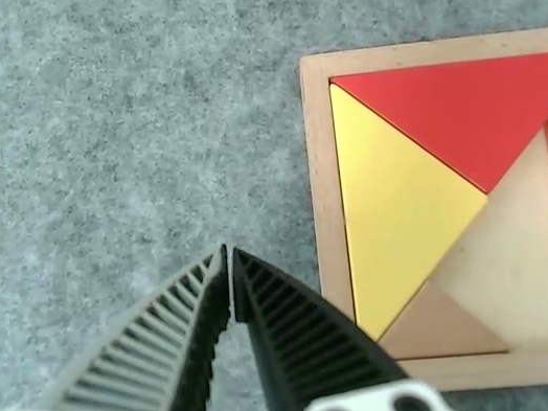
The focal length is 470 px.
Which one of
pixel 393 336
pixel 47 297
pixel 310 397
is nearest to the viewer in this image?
pixel 310 397

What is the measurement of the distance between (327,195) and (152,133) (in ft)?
0.24

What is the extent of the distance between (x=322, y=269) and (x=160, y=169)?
0.07 m

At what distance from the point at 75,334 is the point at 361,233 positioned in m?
0.11

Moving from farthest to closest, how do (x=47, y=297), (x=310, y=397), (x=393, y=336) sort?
(x=47, y=297)
(x=393, y=336)
(x=310, y=397)

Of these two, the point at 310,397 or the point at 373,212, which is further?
the point at 373,212

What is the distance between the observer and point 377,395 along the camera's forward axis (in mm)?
77

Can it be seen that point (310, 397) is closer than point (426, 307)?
Yes

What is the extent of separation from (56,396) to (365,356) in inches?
2.18

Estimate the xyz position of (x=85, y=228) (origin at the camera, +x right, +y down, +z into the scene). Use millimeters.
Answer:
(-72, 9, 182)

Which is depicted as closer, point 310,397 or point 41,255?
point 310,397

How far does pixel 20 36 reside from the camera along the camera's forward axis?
0.660 feet

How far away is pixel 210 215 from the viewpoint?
179mm

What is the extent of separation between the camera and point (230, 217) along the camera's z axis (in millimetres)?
178

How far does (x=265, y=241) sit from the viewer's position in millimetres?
175

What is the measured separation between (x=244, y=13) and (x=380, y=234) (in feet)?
0.35

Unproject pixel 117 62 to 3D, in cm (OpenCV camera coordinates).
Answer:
(-6.4, -5.9, 19.5)

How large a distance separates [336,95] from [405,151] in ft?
0.11

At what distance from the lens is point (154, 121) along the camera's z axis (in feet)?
0.62

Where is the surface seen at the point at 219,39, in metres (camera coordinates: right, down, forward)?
(-0.022, -0.068, 0.193)

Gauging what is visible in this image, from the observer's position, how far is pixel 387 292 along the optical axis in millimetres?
159

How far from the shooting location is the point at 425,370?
154 millimetres

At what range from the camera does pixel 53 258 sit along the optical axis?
0.594ft
